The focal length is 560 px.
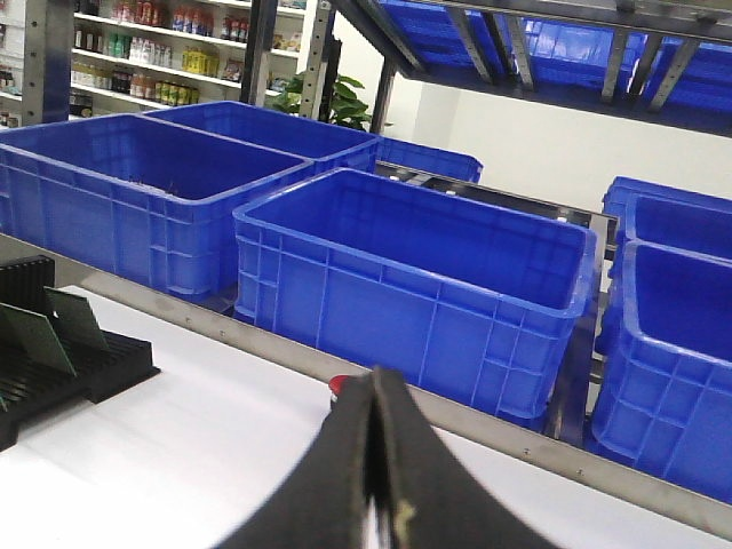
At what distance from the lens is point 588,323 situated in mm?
893

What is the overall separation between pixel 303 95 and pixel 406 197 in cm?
109.8

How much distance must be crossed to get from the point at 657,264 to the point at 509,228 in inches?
8.24

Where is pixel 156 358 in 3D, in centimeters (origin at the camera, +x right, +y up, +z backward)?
(-24.9, -11.7, -68.3)

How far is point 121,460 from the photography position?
1.659 ft

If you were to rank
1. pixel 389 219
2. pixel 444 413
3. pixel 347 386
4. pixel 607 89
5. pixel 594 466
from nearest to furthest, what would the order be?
pixel 347 386 → pixel 594 466 → pixel 444 413 → pixel 389 219 → pixel 607 89

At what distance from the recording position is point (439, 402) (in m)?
0.653

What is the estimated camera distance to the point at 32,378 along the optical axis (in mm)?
539

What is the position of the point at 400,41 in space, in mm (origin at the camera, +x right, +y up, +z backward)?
(146, 836, -2154)

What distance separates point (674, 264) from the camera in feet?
2.617

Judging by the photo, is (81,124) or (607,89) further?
(607,89)

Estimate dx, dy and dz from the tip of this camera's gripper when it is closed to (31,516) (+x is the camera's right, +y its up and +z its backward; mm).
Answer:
(-253, -160, -311)

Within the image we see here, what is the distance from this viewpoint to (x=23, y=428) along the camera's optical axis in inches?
20.40

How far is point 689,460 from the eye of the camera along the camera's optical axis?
0.568m

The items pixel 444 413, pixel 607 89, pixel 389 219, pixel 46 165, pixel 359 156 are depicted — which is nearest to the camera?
pixel 444 413

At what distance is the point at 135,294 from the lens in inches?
31.31

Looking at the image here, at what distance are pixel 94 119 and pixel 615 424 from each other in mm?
962

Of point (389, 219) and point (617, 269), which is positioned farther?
point (389, 219)

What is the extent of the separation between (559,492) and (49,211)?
764mm

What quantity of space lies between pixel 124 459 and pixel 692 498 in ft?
1.804

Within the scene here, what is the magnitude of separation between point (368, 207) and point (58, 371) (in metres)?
0.541

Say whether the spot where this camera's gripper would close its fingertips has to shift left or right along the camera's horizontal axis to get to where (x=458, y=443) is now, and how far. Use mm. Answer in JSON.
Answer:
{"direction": "right", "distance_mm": 104}

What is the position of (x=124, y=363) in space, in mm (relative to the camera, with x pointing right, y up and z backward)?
(-254, -108, -604)

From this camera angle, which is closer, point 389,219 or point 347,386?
point 347,386

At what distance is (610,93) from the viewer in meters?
2.095

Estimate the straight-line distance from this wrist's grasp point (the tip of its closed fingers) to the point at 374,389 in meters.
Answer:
0.016

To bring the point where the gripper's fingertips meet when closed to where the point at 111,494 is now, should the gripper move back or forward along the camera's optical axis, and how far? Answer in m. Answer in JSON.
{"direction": "forward", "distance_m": 0.348}
